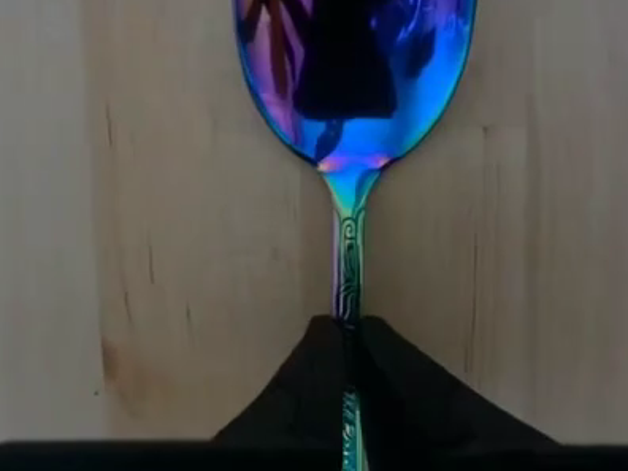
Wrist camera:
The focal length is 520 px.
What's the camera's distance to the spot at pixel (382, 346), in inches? 3.4in
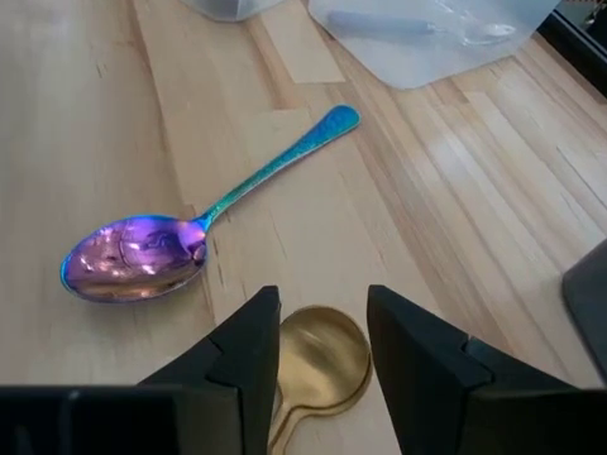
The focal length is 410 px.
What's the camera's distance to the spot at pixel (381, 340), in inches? 3.8in
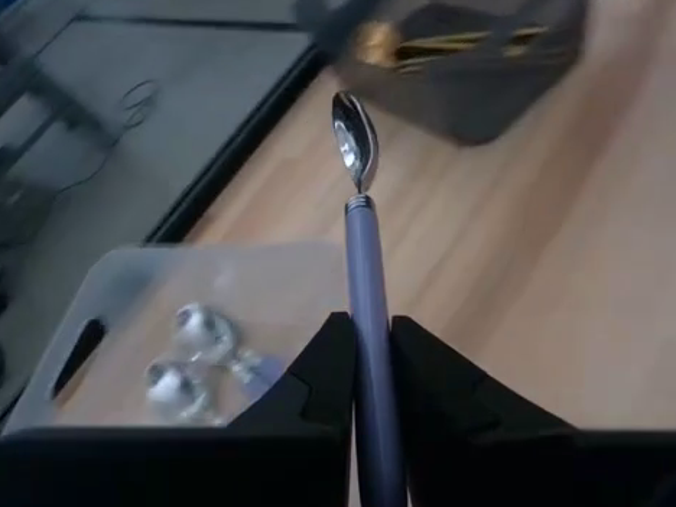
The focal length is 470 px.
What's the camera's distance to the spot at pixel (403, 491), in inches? 3.1in
